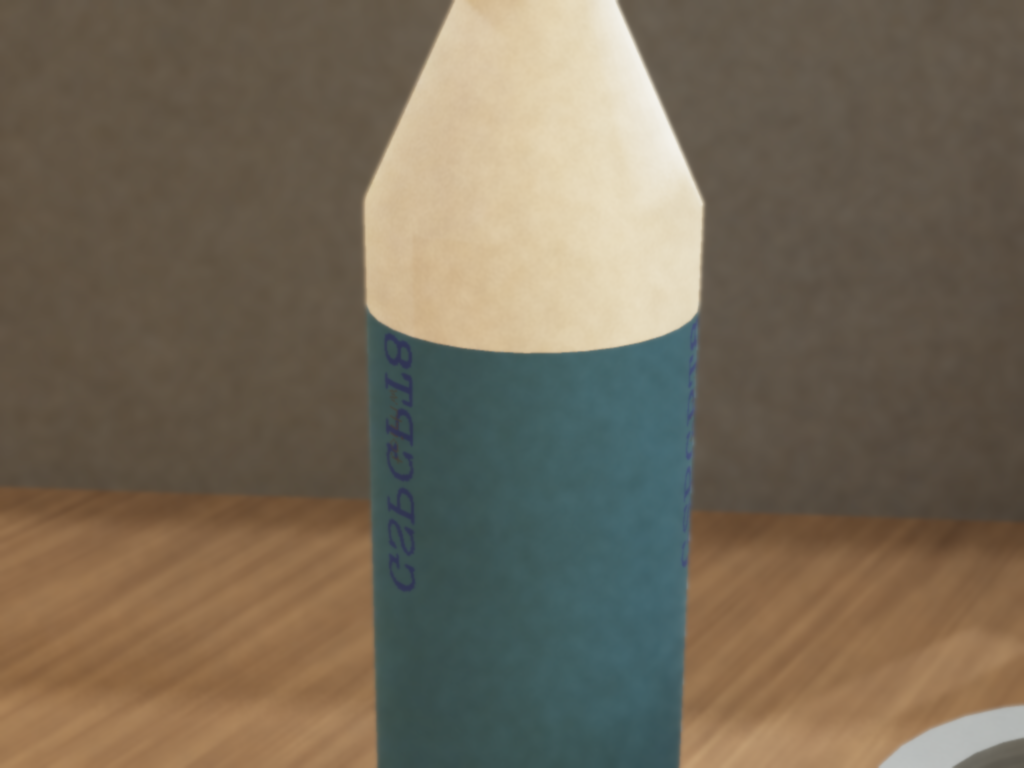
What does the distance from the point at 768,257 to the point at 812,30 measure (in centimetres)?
6.2

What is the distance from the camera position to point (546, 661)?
324 mm

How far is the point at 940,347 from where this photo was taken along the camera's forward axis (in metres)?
0.50

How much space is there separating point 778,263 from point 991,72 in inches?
2.93

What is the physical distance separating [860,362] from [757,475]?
0.144 feet

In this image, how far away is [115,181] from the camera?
19.64 inches

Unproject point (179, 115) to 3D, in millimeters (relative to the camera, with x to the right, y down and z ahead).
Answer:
(-90, -73, 491)

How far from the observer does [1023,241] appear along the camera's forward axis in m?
0.49

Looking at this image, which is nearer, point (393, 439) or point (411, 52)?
point (393, 439)

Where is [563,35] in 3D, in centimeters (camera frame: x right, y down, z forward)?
(0.9, -5.8, 30.1)

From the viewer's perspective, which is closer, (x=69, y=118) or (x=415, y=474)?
(x=415, y=474)

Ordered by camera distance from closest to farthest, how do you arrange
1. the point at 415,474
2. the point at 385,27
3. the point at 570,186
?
the point at 570,186
the point at 415,474
the point at 385,27

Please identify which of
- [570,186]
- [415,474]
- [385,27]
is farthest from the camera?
[385,27]

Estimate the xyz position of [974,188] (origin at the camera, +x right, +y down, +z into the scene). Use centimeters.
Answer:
(12.3, -5.2, 48.2)

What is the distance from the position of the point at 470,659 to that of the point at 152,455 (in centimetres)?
22.5

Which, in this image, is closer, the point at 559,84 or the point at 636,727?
the point at 559,84

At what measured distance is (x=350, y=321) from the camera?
50.8 cm

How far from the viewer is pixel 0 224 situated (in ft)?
1.66

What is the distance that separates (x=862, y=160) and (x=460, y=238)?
0.21 meters

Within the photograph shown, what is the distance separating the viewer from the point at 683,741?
1.316 ft

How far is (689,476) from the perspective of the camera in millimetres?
335

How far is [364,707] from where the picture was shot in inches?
16.31

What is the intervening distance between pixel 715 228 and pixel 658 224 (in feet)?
0.62
